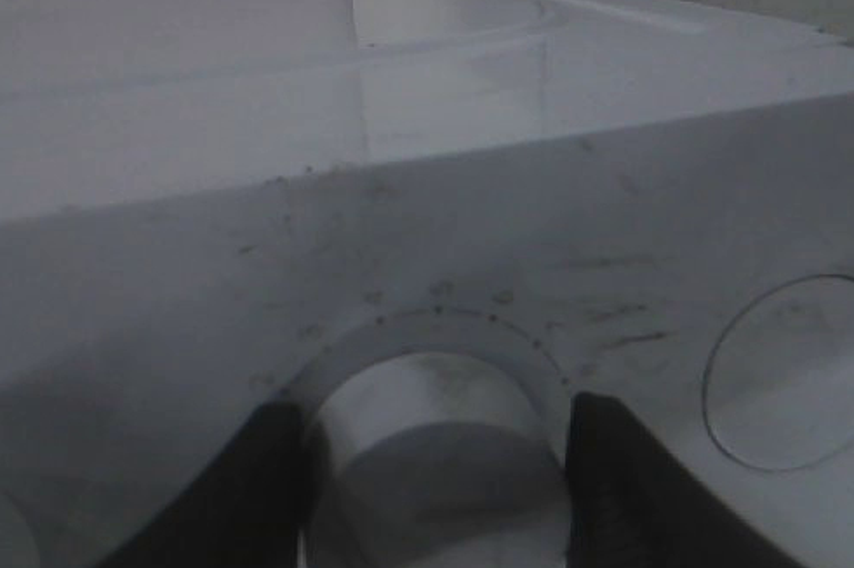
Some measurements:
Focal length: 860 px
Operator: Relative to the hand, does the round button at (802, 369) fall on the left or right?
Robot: Right.
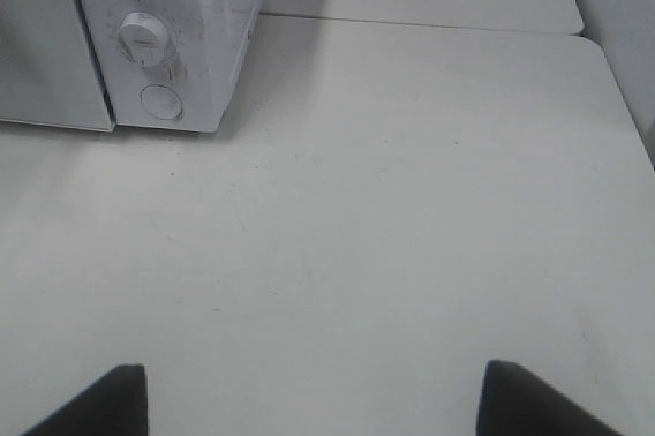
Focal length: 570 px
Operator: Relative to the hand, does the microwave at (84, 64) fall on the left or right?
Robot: Left.
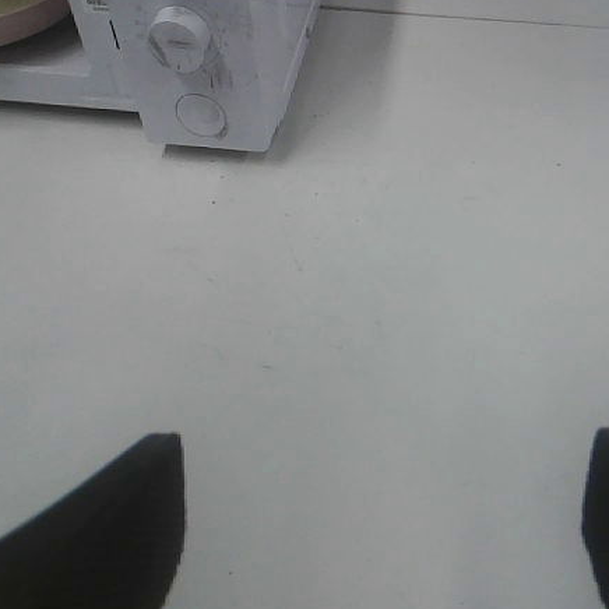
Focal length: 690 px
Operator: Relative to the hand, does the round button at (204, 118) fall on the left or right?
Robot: Left.
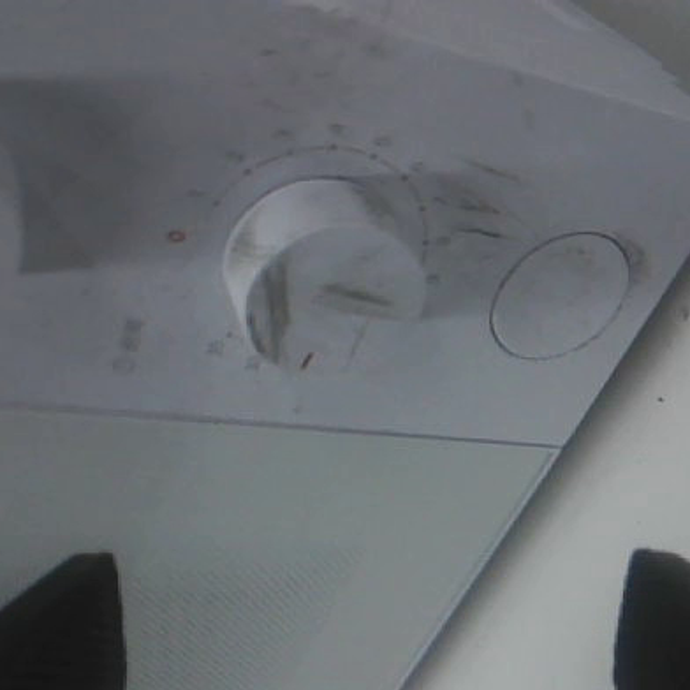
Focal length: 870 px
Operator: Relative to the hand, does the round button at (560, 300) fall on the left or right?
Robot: Right.
